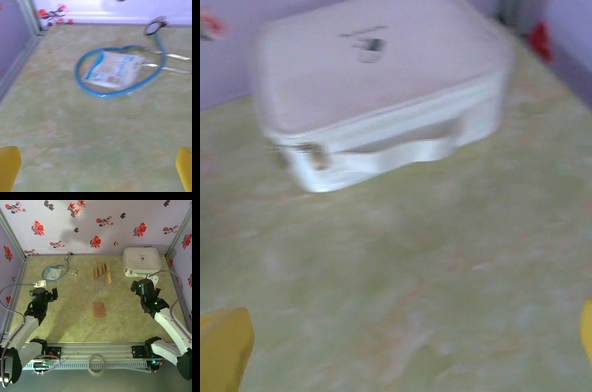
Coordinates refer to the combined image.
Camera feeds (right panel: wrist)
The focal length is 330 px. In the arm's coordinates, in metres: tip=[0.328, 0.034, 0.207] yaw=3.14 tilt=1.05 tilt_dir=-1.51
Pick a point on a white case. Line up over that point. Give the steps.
White case: pixel (380, 80)
Going straight down, the gripper lands at: (444, 382)
Error right in the image: about -0.038 m
Error up in the image: about 0.250 m
Image right, in the arm's axes = (cos(yaw), sin(yaw)) = (cos(3.14), sin(3.14)) = (-1.000, 0.002)
Image up, in the arm's axes = (-sin(yaw), cos(yaw)) = (-0.002, -1.000)
Move = error right * image right + error up * image up = -0.038 * (-1.000, 0.002) + 0.250 * (-0.002, -1.000) = (0.037, -0.250) m
Target = tip + move = (0.328, 0.034) + (0.037, -0.250) = (0.365, -0.216) m
Distance to move = sqrt(0.037^2 + (-0.250)^2) = 0.253 m
Already lined up (within 0.02 m)? 0.253 >= 0.02, so no
